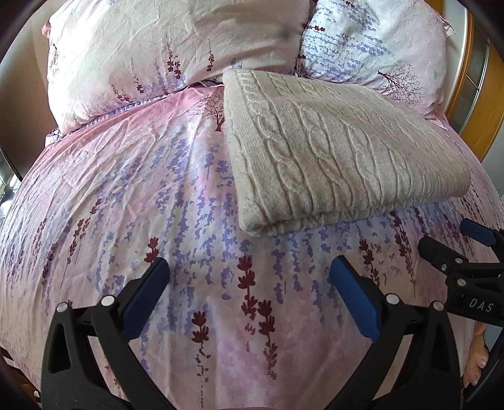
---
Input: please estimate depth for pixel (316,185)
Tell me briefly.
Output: The range from the camera to pixel (316,185) is 10.8 centimetres.
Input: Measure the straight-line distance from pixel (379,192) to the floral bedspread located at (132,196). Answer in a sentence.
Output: The actual distance between pixel (379,192) and the floral bedspread located at (132,196) is close to 19.4 centimetres.
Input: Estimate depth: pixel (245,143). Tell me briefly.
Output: The camera depth at pixel (245,143) is 12.1 centimetres.
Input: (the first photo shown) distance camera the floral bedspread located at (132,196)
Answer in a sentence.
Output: The range from the camera to the floral bedspread located at (132,196) is 14.8 centimetres.
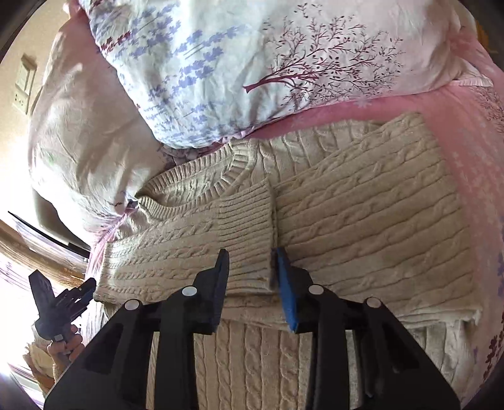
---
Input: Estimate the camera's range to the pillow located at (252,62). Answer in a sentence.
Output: From the viewpoint of this photo, the pillow located at (252,62) is 12.2 centimetres away.
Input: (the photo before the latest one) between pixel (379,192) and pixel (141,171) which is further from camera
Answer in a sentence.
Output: Between pixel (379,192) and pixel (141,171), the more distant from the lens is pixel (141,171).
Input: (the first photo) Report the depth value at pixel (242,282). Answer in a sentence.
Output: Relative to the camera, pixel (242,282) sits at a depth of 10.4 centimetres.
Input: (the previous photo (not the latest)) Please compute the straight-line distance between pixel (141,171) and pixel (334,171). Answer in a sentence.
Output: Measured point to point, pixel (141,171) and pixel (334,171) are 16.7 centimetres apart.
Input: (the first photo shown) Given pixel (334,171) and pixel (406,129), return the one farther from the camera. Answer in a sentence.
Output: Given pixel (334,171) and pixel (406,129), the farther one from the lens is pixel (406,129).
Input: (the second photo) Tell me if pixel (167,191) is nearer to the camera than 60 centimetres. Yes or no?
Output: Yes.
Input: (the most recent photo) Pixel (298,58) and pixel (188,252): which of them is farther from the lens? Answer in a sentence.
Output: Of pixel (298,58) and pixel (188,252), the more remote from the camera is pixel (188,252).
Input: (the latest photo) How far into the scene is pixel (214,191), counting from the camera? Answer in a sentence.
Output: Relative to the camera, pixel (214,191) sits at a depth of 20.2 centimetres.
